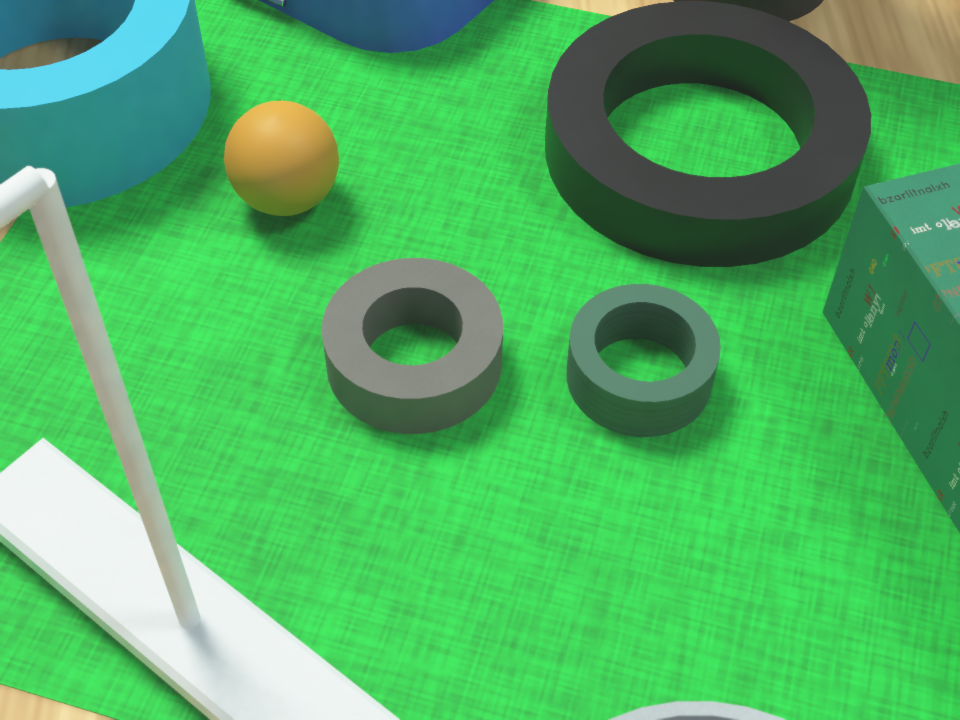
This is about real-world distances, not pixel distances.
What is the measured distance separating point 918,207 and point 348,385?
181mm

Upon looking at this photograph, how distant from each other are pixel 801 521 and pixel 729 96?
191 mm

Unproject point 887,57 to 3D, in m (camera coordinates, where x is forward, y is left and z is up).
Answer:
(0.546, -0.163, 0.121)

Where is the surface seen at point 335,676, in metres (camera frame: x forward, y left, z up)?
(0.368, 0.039, -0.085)

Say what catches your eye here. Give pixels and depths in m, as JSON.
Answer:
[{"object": "ball", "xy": [281, 158], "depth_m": 0.458}]

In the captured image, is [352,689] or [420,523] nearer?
[352,689]

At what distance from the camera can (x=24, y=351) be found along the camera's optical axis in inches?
17.72

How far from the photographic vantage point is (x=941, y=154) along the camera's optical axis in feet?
1.677

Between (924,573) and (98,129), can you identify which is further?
(98,129)

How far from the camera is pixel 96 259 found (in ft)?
1.559

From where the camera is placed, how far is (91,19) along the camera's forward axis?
0.539 metres

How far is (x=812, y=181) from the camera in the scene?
1.535 feet

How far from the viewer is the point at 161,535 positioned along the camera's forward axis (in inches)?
13.27

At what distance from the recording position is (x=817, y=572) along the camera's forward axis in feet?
1.321

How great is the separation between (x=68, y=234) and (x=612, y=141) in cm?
26.3

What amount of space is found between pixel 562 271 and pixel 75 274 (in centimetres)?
23.9

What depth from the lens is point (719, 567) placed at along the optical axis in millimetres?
403

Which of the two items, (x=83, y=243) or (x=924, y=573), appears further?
(x=83, y=243)
